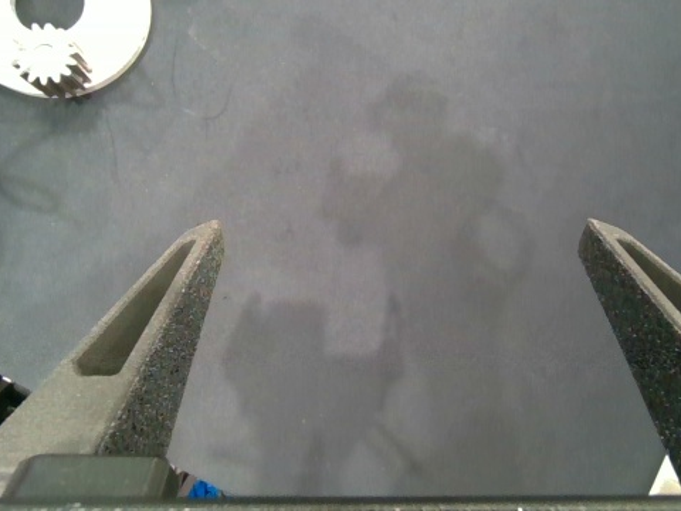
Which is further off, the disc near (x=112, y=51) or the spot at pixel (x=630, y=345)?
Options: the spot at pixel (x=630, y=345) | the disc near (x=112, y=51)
the disc near (x=112, y=51)
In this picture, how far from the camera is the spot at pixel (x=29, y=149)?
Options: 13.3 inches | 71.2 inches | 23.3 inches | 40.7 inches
13.3 inches
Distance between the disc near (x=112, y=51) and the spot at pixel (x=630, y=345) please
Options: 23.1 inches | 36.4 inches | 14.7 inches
14.7 inches
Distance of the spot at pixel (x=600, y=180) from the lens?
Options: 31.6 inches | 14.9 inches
14.9 inches
